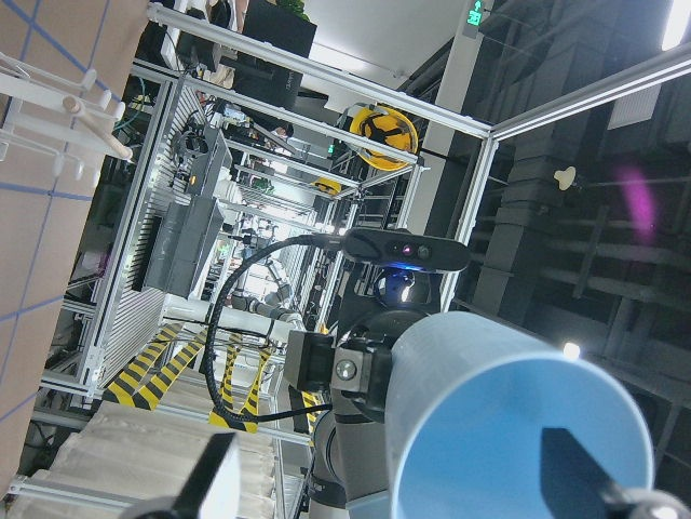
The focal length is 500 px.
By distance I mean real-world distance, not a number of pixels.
- pixel x=533, y=502 ↔ pixel x=596, y=501 distance: 8 cm.
- pixel x=460, y=119 depth estimate: 126 cm.
- camera proximity pixel x=314, y=476 vs pixel x=596, y=501: Pixel x=596, y=501.
- camera-to-pixel x=533, y=502 distance: 18 cm.
